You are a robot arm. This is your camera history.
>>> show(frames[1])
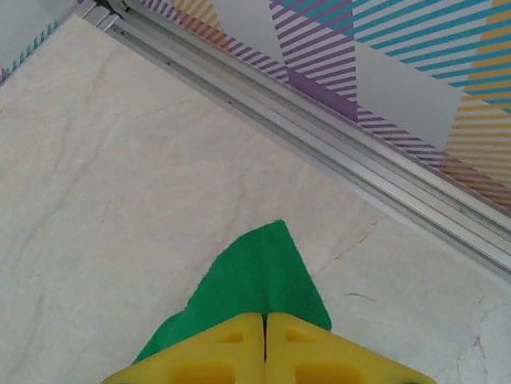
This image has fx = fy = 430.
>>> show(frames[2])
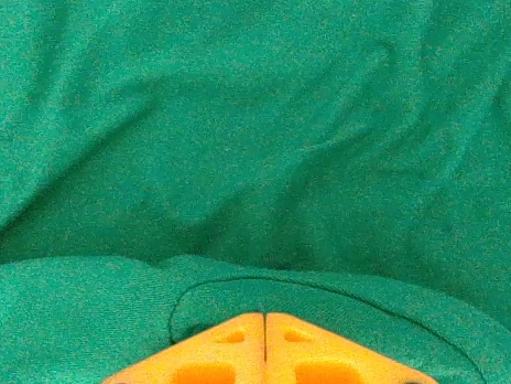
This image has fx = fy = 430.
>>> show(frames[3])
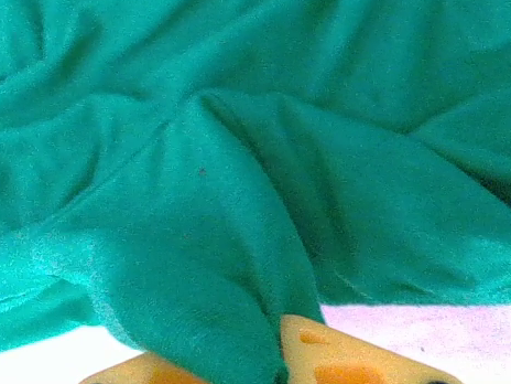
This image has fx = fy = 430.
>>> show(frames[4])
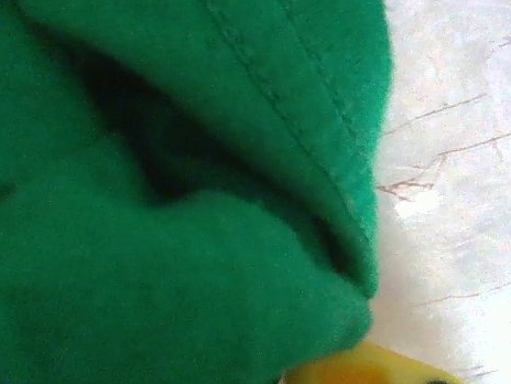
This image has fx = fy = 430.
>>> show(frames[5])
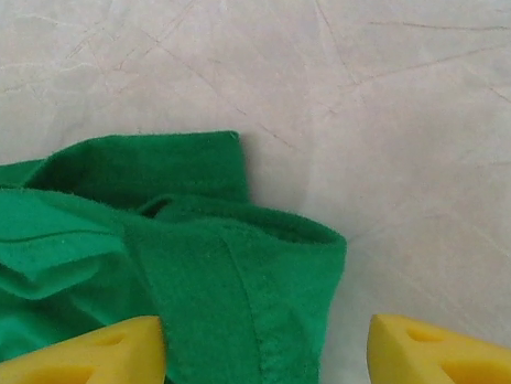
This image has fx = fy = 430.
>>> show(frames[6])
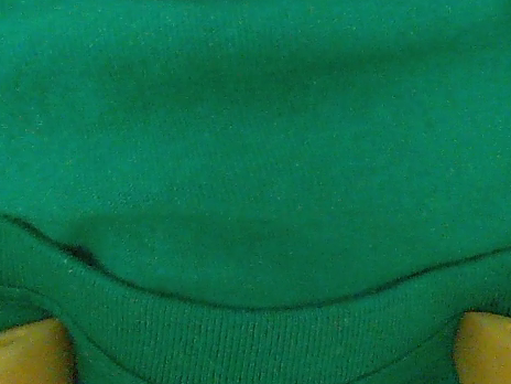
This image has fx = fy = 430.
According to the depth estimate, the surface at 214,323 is 8 cm from the camera.
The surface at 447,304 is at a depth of 9 cm.
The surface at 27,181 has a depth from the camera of 7 cm.
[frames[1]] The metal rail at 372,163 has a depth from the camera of 38 cm.
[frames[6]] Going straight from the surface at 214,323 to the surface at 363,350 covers 3 cm.
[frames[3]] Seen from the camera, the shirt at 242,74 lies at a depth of 17 cm.
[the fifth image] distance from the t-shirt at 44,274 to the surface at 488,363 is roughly 12 cm
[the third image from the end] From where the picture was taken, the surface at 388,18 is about 7 cm away.
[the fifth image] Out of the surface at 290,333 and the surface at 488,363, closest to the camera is the surface at 488,363.
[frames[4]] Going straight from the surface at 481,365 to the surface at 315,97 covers 8 cm.
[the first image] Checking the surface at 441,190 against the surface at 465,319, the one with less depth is the surface at 465,319.
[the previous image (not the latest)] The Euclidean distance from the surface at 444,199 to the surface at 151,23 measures 11 cm.
